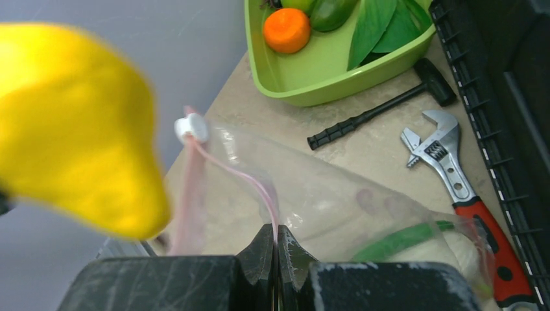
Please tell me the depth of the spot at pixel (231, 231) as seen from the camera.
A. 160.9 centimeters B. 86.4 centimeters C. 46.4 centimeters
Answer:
C.
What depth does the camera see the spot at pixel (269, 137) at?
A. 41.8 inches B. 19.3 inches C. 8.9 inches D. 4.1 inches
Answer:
B.
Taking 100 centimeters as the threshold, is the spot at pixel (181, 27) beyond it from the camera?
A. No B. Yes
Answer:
A.
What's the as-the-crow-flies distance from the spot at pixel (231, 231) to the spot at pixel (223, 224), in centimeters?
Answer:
2.0 centimeters.
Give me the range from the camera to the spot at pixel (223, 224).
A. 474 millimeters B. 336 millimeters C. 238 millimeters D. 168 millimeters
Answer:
A.
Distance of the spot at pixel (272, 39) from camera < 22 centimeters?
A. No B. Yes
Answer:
A.
